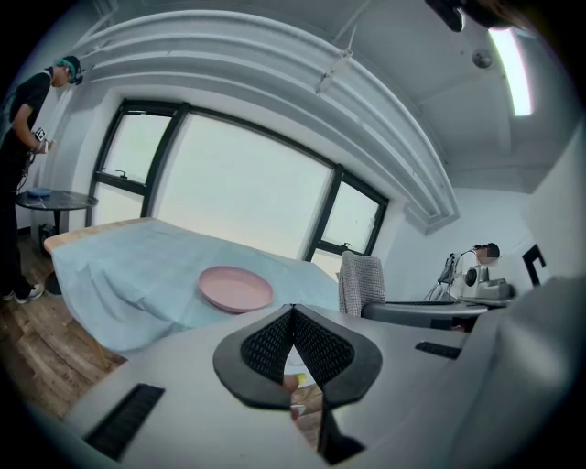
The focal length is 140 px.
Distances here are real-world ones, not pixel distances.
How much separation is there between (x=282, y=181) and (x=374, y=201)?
4.046 ft

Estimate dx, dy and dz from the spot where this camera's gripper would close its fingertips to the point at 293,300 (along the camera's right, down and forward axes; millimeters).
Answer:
(-5, 198, 385)

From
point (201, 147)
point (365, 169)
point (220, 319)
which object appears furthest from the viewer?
point (365, 169)

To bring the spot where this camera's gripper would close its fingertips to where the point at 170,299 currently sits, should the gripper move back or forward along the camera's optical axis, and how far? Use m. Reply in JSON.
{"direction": "forward", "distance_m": 0.153}

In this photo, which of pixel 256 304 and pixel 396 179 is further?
pixel 396 179

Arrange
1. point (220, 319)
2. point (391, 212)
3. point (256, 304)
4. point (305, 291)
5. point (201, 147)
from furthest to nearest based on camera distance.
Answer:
1. point (391, 212)
2. point (201, 147)
3. point (305, 291)
4. point (256, 304)
5. point (220, 319)

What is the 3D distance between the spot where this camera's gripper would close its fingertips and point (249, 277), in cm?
46.9

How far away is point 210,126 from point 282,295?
1.577 meters

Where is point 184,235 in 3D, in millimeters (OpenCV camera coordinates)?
(-654, 6, 711)

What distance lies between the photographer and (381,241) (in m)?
1.601

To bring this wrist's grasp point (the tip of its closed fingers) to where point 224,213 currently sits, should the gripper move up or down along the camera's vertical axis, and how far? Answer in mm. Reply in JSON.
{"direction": "up", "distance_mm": 250}

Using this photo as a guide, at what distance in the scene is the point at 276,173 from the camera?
128.0 centimetres

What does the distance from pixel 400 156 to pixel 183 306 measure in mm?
1816

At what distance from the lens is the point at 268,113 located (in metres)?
0.881

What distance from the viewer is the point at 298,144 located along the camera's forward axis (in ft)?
4.074

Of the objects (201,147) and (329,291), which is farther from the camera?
(201,147)

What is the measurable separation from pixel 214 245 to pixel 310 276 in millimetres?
620

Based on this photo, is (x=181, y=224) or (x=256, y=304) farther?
(x=181, y=224)

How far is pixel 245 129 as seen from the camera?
1119mm

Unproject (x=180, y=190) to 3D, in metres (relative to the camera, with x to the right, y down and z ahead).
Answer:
(-1.044, -0.411, 1.051)

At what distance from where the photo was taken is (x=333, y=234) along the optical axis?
1547 mm

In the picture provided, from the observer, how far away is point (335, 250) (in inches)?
61.28

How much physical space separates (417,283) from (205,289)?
9.492ft

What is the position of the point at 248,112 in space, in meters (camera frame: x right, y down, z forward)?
(-0.376, -1.048, 0.918)

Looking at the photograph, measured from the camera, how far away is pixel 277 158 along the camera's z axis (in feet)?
4.122

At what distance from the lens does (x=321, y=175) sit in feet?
4.636

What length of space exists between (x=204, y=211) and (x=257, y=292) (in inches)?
41.79
